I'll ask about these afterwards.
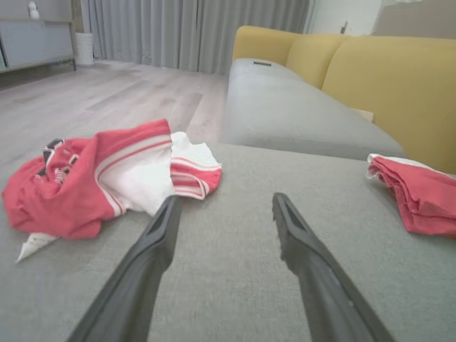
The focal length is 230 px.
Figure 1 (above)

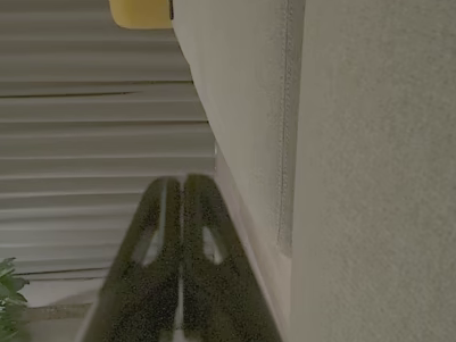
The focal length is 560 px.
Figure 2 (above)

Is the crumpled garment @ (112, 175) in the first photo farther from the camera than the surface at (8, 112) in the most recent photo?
no

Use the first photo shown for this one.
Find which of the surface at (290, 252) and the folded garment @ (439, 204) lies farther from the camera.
the folded garment @ (439, 204)

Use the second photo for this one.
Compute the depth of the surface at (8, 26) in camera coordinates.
3735 millimeters

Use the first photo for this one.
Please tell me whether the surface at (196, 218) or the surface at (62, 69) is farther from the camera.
the surface at (62, 69)

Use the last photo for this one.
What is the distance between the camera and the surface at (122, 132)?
4133 millimeters

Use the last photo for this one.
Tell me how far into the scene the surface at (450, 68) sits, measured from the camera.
210 millimeters

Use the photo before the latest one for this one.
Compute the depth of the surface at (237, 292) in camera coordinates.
202 millimeters

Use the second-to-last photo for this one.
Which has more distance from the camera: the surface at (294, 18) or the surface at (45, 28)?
the surface at (294, 18)

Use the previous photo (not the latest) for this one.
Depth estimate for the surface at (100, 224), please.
247 millimeters

